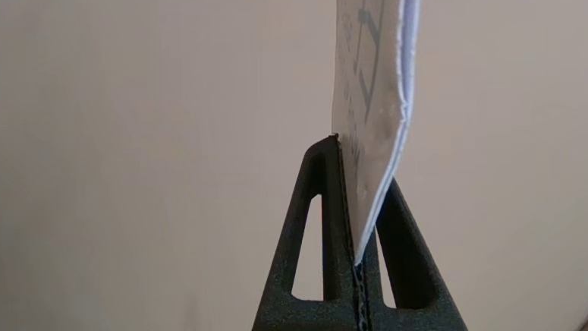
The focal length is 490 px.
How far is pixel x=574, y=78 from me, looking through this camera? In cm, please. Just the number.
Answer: 45.5
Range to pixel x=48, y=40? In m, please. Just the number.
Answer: 0.458
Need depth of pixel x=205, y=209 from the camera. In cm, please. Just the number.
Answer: 57.9
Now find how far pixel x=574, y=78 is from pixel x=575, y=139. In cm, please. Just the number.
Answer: 7.3
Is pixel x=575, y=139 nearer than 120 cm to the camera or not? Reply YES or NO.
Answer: YES.
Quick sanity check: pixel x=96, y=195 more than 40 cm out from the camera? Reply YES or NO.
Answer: YES.
